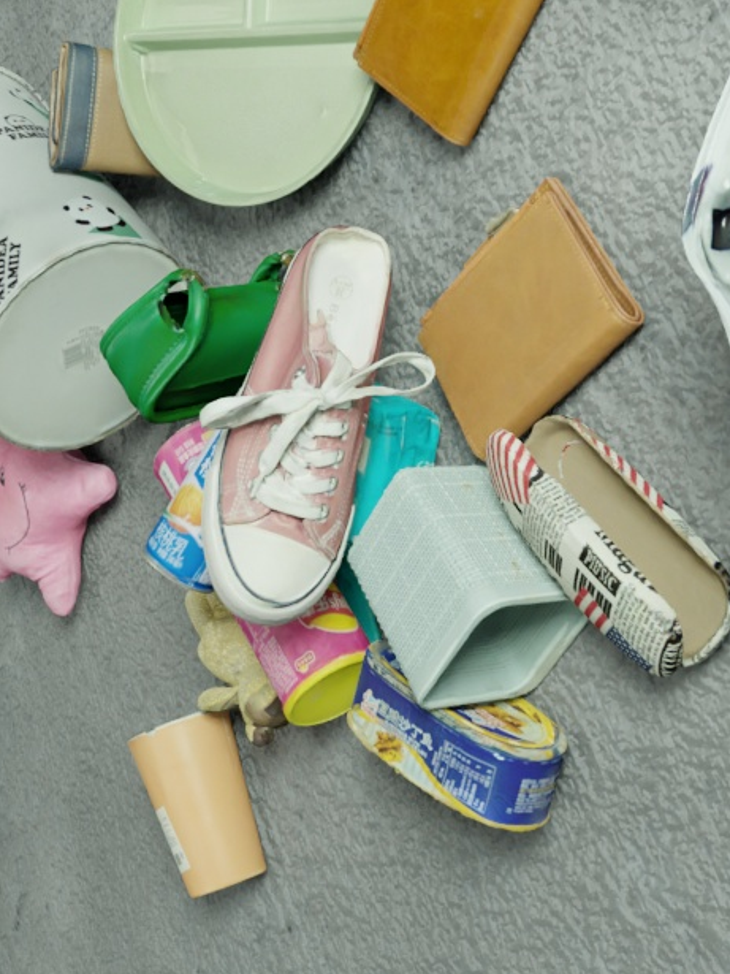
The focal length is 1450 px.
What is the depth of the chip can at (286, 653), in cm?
95.9
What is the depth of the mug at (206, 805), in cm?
106.3
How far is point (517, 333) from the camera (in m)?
0.800
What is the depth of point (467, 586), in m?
0.777
